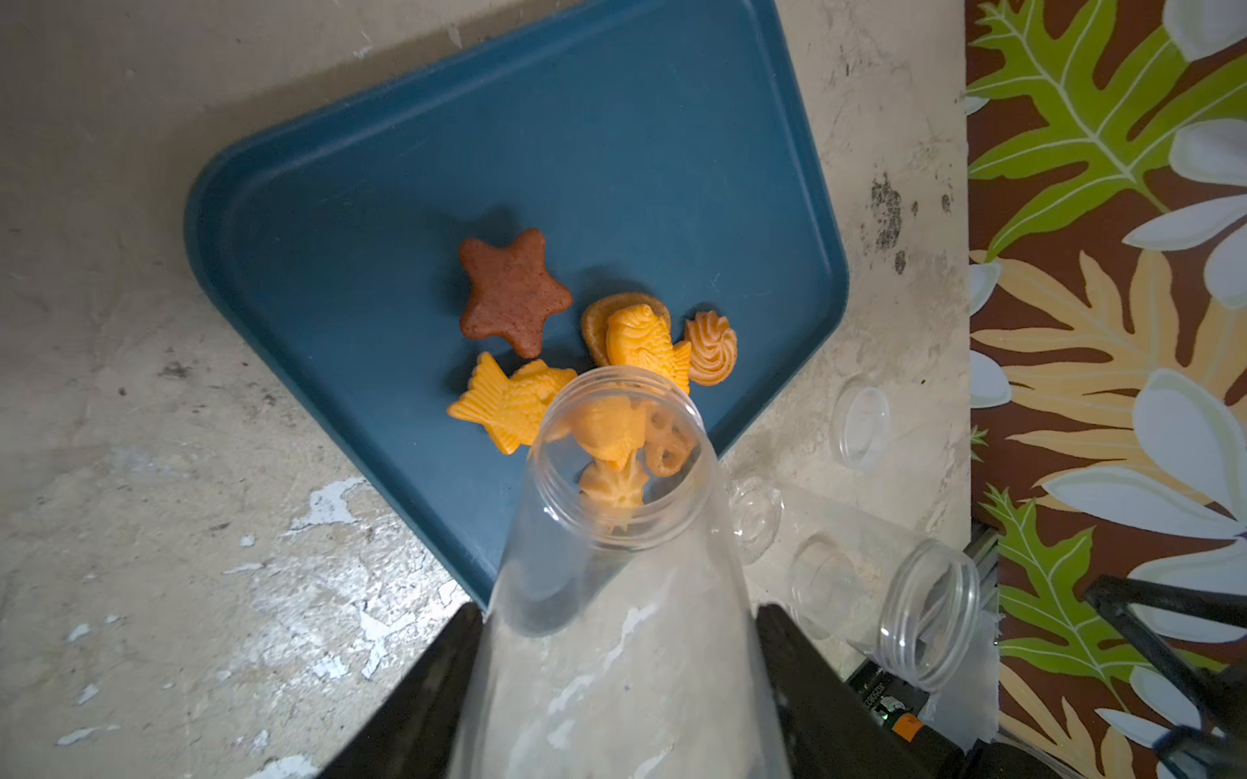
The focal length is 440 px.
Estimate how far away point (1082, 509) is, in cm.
48.1
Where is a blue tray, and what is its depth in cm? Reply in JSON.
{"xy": [617, 128], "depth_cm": 21.8}
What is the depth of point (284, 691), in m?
0.17
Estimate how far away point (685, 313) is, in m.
0.25
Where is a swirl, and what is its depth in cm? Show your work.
Location: (712, 336)
Endpoints: (707, 312), (716, 384)
Apparent size = sqrt((716 - 707)**2 + (384 - 312)**2) = 73 px
True size ~ 3.9 cm
Distance = focal length * true size / apparent size = 440 * 3.9 / 73 = 23.5 cm
